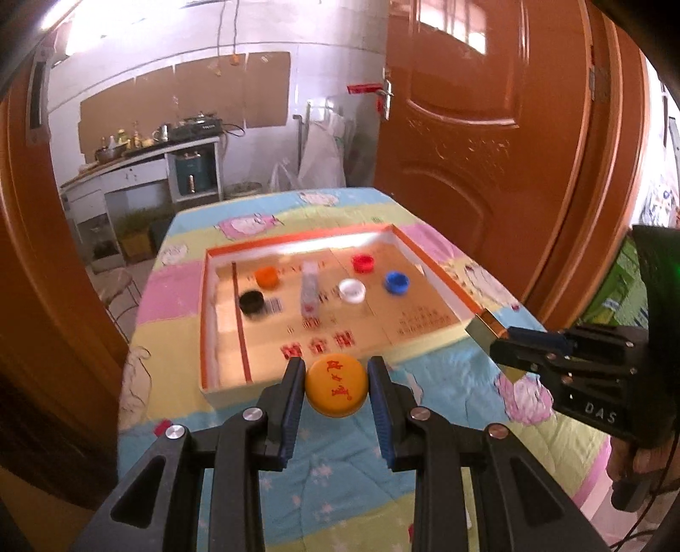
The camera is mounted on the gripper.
Prompt: Along the viewing direction, how far away is pixel [289, 263]? Reply in plain English.
Response: Pixel [289, 263] sits 0.37 m from the camera.

Prompt: Depth to pixel [255, 94], please. Reply in plain English.
Response: Measured from the camera, pixel [255, 94] is 1.47 m away.

Prompt: Tell me if pixel [121, 211] is nearer to the camera than 0.7 m. Write 1 for yes and 0 for no.
Response: 0

Prompt: Distance of pixel [121, 211] relative to pixel [153, 430]? Reply in plain English.
Response: From pixel [153, 430] to pixel [121, 211] it is 1.95 m.

Prompt: is the camera less than 4 m away from pixel [239, 112]
Write 1 for yes and 0 for no.
Response: 1

Prompt: In this image, which is closer: pixel [509, 399] or pixel [134, 256]? Reply in plain English.
Response: Of the two, pixel [509, 399] and pixel [134, 256], the one nearest the camera is pixel [509, 399].

Prompt: please estimate depth for pixel [153, 430]
Reply in plain English.
Response: Along the camera's viewing axis, pixel [153, 430] is 0.17 m out.

